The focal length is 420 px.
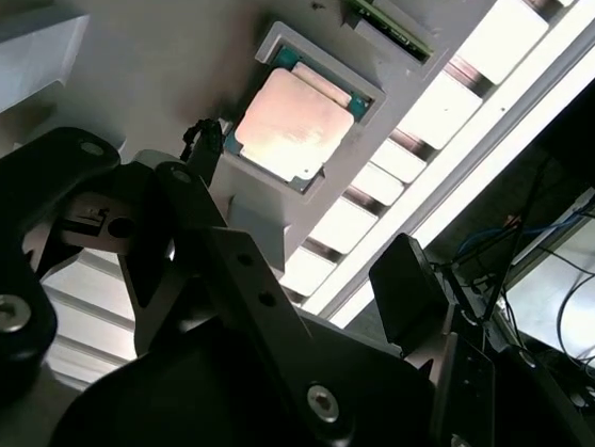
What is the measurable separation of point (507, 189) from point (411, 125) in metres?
1.141

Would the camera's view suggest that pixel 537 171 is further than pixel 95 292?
Yes

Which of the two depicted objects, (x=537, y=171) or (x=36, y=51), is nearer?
(x=36, y=51)

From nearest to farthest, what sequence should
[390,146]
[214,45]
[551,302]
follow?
[214,45]
[390,146]
[551,302]

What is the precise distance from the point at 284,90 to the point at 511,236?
1.151 metres

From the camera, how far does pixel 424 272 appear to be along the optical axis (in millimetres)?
139

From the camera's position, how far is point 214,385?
68mm

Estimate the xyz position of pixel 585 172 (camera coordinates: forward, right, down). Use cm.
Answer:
(95.1, 63.7, -11.3)

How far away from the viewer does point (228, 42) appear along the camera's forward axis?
180 millimetres

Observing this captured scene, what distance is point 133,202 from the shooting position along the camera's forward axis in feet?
0.331

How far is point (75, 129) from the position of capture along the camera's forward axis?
3.99 inches

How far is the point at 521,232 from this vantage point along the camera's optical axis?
3.547 ft

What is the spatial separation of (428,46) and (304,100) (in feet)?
0.172

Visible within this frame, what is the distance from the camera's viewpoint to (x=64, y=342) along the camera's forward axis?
0.941ft

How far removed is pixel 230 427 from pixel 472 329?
0.272 ft

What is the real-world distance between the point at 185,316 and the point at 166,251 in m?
0.019

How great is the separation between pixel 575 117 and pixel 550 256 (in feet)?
1.231

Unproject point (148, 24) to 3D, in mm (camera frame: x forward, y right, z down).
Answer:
(175, -63, -84)

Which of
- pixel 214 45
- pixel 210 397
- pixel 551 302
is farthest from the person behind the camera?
pixel 551 302

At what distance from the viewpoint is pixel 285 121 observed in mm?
184

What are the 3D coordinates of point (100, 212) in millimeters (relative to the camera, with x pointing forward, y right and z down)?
(97, -46, -3)

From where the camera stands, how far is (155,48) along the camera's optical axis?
0.591ft

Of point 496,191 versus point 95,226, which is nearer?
point 95,226
